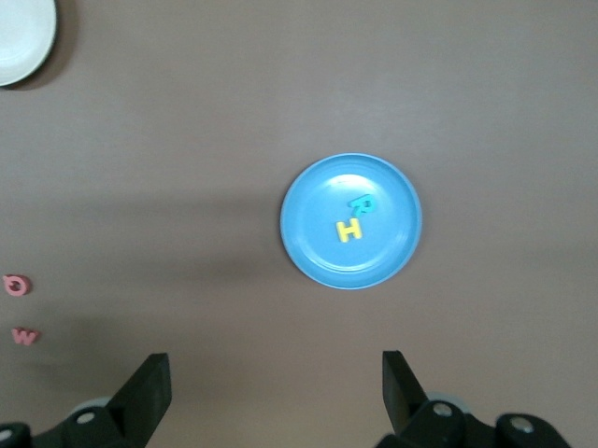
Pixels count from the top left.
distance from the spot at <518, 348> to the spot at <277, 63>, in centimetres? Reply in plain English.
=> Straight-line distance, the spot at <518, 348> to the spot at <277, 63>: 57.1 centimetres.
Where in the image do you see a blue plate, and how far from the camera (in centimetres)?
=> <304, 238>, 53.2 centimetres
